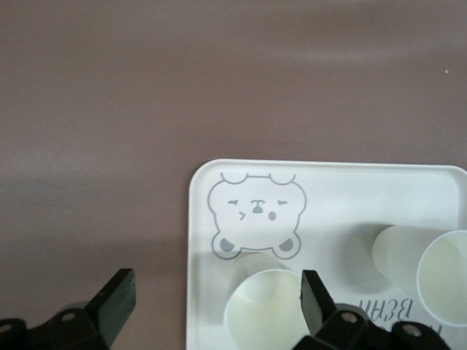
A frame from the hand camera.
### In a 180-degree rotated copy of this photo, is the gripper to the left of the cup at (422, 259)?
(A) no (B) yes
A

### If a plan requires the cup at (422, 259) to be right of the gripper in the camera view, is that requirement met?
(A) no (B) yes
B

